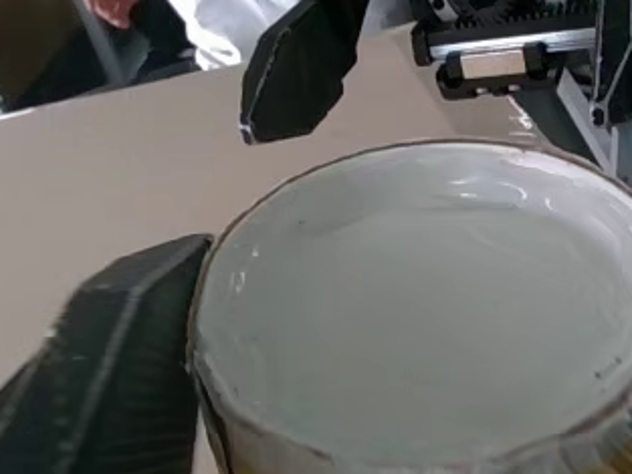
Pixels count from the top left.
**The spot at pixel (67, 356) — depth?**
It's roughly 7.2 cm from the lens.

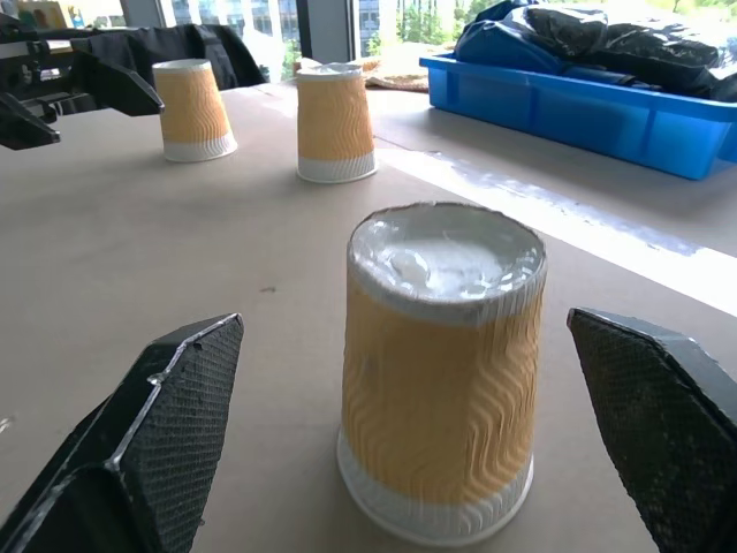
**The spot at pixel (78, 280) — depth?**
It's roughly 26.7 cm from the lens.

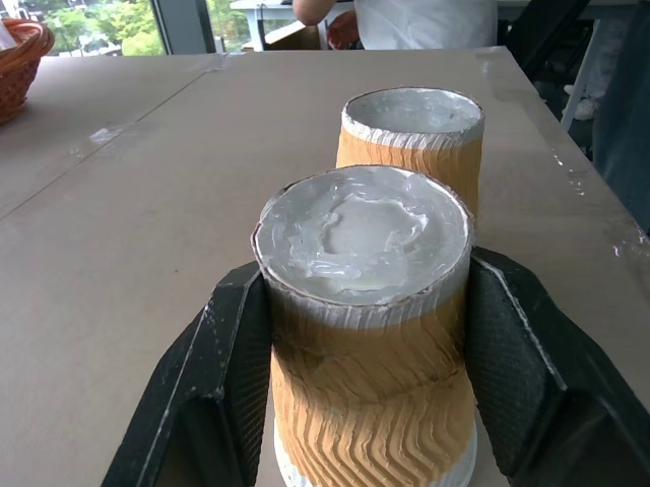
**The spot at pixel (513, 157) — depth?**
It's roughly 28.5 cm from the lens.

